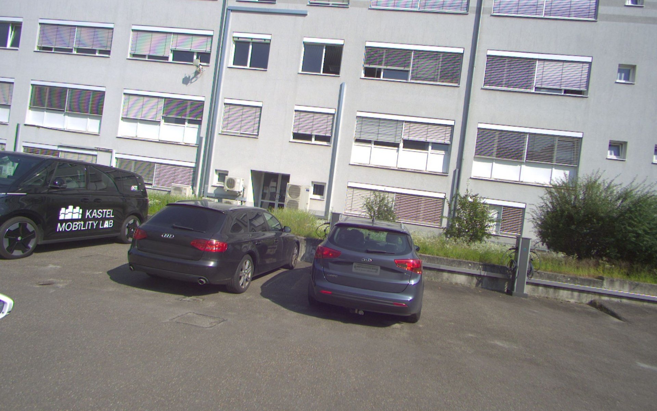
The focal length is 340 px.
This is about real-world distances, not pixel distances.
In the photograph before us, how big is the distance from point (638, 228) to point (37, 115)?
2517 cm

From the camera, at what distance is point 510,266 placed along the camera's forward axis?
907cm

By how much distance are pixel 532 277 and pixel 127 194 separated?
1078 centimetres

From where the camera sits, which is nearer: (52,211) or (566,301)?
(52,211)

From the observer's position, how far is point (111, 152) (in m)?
16.6

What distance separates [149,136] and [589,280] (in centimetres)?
1822

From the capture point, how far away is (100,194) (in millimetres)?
7748

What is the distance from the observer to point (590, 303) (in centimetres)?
879

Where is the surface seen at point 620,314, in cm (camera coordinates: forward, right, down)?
(762, 655, 218)

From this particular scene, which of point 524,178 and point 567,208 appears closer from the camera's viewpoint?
point 567,208

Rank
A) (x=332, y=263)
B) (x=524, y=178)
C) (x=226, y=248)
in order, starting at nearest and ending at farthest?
1. (x=332, y=263)
2. (x=226, y=248)
3. (x=524, y=178)

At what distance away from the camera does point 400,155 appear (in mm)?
15009

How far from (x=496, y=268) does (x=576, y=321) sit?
97.5 inches

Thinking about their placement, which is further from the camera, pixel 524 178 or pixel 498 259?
pixel 524 178

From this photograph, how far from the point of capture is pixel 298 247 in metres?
8.76

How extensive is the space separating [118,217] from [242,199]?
24.6 ft

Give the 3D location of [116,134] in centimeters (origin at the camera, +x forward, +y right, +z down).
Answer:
(1658, -1049, -380)

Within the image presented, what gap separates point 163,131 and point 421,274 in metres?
15.7

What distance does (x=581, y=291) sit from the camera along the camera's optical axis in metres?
8.84

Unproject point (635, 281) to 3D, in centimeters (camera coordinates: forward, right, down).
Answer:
(901, 816, 170)

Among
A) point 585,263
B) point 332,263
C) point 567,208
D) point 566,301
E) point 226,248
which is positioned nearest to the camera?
point 332,263

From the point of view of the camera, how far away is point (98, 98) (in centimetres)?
2026

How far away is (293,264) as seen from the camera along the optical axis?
8.33 meters
